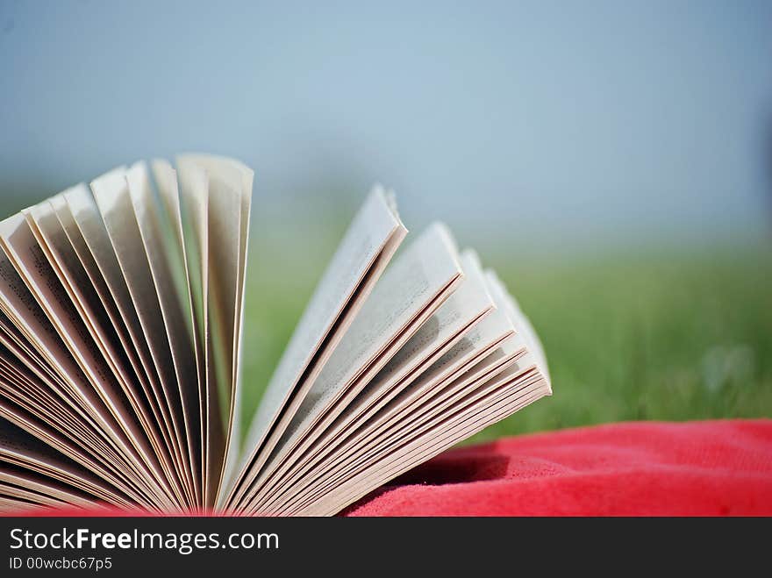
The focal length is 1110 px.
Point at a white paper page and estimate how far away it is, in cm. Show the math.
Position in the image: (228, 286)
Opposite edges: (225, 160), (228, 488)
Size in pixels = √((228 − 225)² + (488 − 160)²) = 328 px
Actual size ≈ 10.8 cm
Depth = focal length × actual size ÷ size in pixels = 1110 × 10.8 ÷ 328 = 36.5 cm
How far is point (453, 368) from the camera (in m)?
0.34
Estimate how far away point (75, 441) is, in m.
0.35
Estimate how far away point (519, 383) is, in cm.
34.8
